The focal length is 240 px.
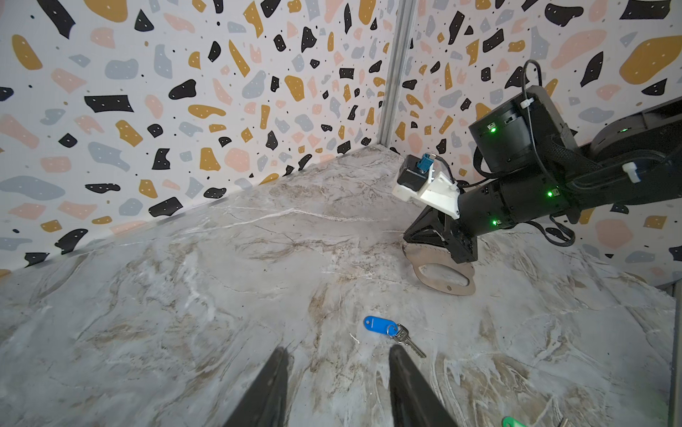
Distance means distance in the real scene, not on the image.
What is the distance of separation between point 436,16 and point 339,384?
2.549 feet

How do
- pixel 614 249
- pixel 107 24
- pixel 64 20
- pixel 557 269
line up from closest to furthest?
1. pixel 64 20
2. pixel 107 24
3. pixel 557 269
4. pixel 614 249

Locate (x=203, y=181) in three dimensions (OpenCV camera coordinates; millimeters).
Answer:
(-306, -65, 530)

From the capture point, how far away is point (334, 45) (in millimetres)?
589

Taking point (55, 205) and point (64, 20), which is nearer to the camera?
point (64, 20)

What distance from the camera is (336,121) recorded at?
27.57 inches

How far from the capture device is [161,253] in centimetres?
41.4

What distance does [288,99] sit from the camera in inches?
22.57

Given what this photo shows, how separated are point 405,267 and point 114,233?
0.555 meters

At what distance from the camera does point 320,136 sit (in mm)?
686

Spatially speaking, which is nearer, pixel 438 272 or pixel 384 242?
pixel 438 272

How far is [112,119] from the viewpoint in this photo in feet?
1.271

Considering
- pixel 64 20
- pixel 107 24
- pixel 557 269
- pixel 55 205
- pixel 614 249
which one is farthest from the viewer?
pixel 614 249

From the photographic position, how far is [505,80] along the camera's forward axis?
1.849ft

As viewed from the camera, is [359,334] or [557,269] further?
[557,269]

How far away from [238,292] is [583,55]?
73.1cm

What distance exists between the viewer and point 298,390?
0.279 metres

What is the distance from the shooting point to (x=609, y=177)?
8.23 inches

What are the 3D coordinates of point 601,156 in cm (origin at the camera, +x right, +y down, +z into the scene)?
(23.7, -4.8, 22.4)

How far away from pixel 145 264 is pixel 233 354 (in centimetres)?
23.2

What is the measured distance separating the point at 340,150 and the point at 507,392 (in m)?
0.647

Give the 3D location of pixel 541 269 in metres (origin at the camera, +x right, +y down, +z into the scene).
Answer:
(0.379, 0.099, 0.454)

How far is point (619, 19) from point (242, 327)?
76.2cm
